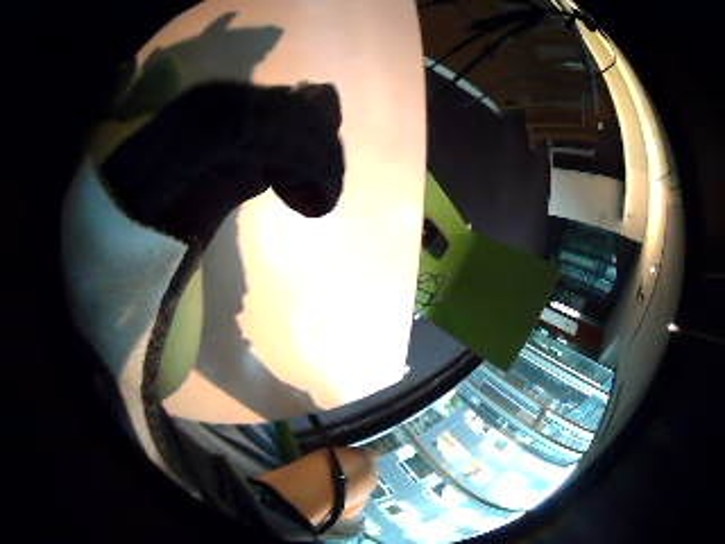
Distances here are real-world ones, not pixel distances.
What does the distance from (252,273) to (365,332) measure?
0.085 meters

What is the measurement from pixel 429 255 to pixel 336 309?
502 millimetres

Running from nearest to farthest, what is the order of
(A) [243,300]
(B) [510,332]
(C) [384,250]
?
(A) [243,300] → (C) [384,250] → (B) [510,332]

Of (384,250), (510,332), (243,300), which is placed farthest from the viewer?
(510,332)

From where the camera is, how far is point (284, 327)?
0.091 m

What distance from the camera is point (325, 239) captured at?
0.287 feet

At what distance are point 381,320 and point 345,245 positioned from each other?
2.54 inches

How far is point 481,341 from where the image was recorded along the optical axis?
1.595 ft

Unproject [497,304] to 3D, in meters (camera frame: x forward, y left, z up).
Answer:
(0.496, -0.450, -0.150)

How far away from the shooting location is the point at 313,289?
0.093 metres

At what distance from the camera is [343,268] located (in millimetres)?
98

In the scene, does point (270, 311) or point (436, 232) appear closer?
point (270, 311)

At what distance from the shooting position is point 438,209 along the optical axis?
51.7cm

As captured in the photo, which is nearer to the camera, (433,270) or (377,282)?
(377,282)

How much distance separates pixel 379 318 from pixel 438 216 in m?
0.496

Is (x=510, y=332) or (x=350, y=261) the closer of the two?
(x=350, y=261)

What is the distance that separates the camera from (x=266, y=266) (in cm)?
7.7

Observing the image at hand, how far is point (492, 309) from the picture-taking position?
50.1 cm

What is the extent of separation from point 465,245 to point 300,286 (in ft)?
2.264

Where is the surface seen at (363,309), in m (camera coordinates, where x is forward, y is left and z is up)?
(0.113, 0.003, -0.032)

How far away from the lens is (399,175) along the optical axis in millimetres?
98

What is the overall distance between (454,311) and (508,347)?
0.788 ft

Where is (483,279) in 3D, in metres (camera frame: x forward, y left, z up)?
(0.559, -0.430, -0.068)
